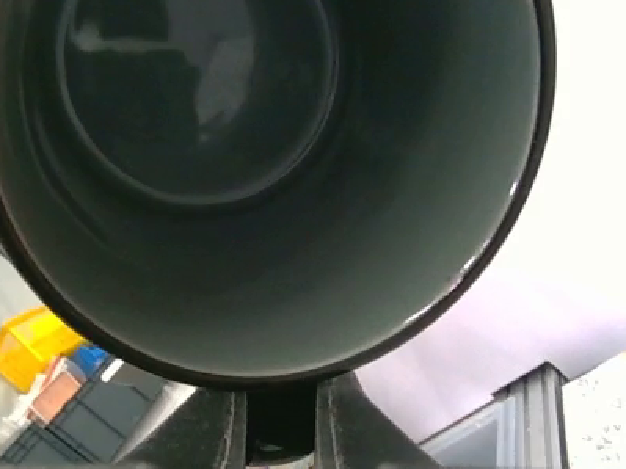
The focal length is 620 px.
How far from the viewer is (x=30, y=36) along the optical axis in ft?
0.347

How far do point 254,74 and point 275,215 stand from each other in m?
0.032

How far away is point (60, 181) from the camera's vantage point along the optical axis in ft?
0.378

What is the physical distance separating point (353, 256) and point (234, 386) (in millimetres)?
37

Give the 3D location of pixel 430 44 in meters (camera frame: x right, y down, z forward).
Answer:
(0.022, -0.036, 0.121)

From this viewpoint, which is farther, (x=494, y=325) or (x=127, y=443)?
(x=127, y=443)

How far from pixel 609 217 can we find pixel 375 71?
65.4 cm

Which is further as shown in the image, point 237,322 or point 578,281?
point 578,281

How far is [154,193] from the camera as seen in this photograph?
0.138m

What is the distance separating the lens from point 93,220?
0.120 m

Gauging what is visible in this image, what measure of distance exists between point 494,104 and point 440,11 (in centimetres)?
2.1

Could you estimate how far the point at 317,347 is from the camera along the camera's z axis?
0.111m

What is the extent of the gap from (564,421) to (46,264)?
733mm

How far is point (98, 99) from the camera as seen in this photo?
129mm

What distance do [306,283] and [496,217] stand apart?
0.040 m

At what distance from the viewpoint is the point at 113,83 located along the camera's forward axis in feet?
0.428

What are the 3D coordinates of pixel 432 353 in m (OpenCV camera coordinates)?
(0.166, 0.167, 0.859)

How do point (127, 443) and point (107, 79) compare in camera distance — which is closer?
point (107, 79)

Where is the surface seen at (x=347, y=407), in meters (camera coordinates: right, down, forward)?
(0.006, 0.028, 0.099)

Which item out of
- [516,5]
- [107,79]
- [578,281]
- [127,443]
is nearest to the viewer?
[516,5]

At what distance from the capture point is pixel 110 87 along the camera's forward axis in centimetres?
13.0

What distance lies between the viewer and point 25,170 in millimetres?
102

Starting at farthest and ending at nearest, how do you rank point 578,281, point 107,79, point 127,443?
point 127,443 > point 578,281 > point 107,79
